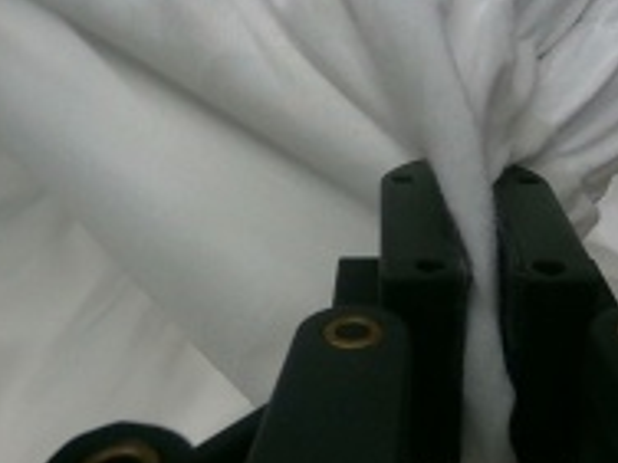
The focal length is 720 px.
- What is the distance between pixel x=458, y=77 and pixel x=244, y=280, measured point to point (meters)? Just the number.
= 0.055
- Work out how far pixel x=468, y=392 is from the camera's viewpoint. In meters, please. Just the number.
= 0.081
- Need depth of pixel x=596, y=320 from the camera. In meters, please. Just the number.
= 0.071
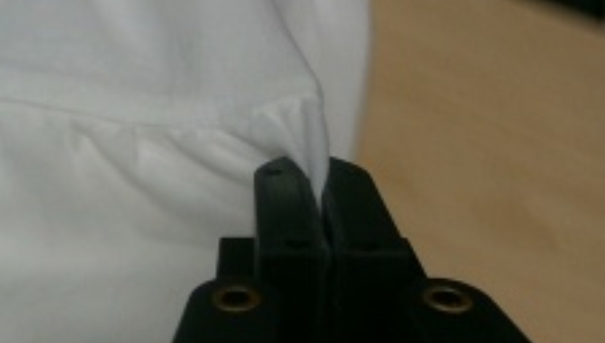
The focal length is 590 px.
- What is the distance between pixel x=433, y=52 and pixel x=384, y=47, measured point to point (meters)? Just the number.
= 0.030
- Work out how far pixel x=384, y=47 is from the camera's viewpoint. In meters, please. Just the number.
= 0.347
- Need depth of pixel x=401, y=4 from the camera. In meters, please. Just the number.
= 0.379
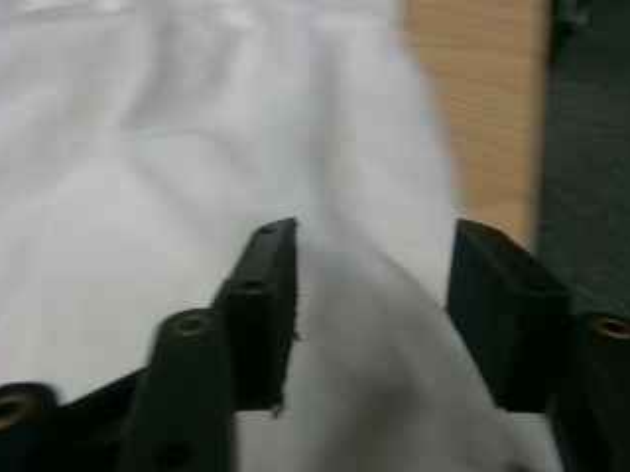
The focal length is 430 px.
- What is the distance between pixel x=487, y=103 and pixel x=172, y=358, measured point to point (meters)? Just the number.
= 0.227
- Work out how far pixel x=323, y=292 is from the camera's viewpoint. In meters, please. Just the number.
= 0.176
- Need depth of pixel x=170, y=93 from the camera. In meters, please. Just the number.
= 0.237
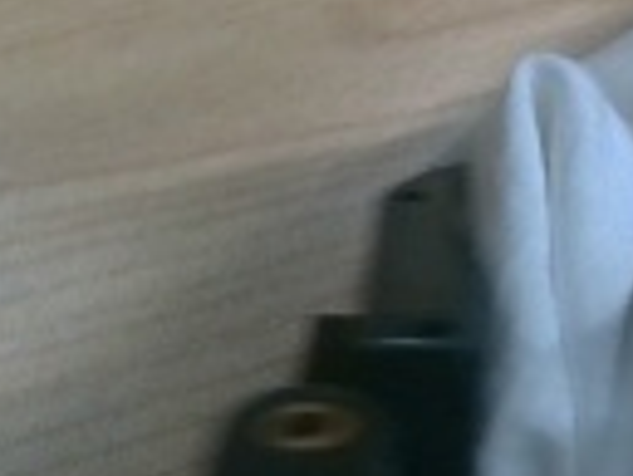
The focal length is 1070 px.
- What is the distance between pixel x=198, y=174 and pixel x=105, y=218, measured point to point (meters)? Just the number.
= 0.011
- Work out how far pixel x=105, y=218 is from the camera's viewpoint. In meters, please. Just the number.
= 0.115
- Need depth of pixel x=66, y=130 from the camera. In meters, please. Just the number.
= 0.119
